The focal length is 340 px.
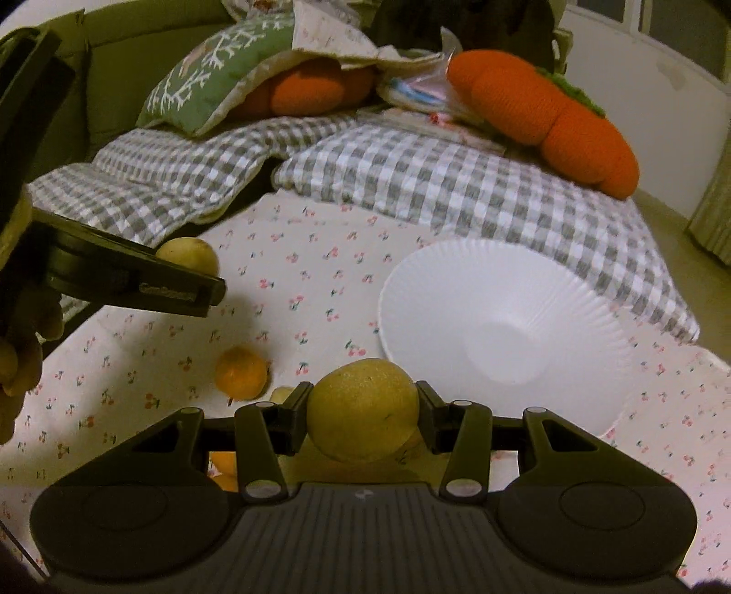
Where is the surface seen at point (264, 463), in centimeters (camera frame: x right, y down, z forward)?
(-2.1, 3.2, 6.5)

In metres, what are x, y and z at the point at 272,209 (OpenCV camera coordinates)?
(-0.117, -0.130, 0.413)

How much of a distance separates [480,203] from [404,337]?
214 mm

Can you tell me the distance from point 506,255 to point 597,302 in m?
0.098

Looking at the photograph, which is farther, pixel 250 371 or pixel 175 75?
pixel 175 75

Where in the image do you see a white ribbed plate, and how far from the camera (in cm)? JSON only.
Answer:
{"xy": [502, 320], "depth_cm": 28.1}

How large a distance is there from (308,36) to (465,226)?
418 mm

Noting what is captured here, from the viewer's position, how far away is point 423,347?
9.34 inches

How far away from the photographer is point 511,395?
8.86 inches

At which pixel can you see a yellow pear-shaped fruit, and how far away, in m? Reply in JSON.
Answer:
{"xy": [363, 409], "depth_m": 0.114}

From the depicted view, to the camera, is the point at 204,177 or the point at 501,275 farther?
the point at 204,177

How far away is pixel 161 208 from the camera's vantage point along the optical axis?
0.332 metres

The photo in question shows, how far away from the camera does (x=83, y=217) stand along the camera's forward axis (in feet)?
0.973

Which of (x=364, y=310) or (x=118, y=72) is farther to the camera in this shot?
(x=118, y=72)

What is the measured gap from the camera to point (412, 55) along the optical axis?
2.102 feet

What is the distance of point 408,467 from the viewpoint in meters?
0.193

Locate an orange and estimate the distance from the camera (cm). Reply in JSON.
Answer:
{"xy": [241, 372], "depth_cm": 21.5}

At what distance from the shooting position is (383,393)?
118 mm

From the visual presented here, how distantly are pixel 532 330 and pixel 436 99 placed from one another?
45.4 centimetres

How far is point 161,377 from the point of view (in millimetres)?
235
